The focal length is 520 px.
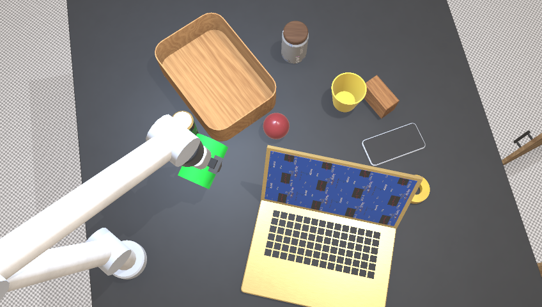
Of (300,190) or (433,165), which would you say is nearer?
(300,190)

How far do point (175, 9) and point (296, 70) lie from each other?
15.19 inches

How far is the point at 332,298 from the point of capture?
3.933 ft

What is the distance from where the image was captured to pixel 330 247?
1234 mm

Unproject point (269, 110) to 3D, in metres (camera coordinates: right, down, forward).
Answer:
(-0.004, -0.111, 1.347)

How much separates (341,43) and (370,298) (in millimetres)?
672

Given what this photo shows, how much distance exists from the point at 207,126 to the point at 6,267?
0.627 metres

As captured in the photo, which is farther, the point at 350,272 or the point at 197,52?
the point at 197,52

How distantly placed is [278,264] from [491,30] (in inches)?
65.97

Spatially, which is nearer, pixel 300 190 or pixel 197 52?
pixel 300 190

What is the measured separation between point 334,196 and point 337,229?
0.098 m

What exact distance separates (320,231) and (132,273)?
1.476 feet

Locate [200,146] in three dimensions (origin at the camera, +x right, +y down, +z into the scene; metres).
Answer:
(-0.141, -0.015, 1.033)

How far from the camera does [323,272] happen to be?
1217 millimetres

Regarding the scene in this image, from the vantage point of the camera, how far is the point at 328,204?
1225 mm

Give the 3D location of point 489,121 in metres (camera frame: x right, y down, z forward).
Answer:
(0.925, -0.134, 2.186)

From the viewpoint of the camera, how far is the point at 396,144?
1.318 m

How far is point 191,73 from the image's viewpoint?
4.536 feet

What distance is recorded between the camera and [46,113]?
2189 mm

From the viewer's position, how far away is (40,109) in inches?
86.41

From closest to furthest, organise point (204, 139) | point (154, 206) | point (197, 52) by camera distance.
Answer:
point (204, 139)
point (154, 206)
point (197, 52)

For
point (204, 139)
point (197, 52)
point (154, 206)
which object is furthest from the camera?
point (197, 52)

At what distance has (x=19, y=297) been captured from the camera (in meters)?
1.961
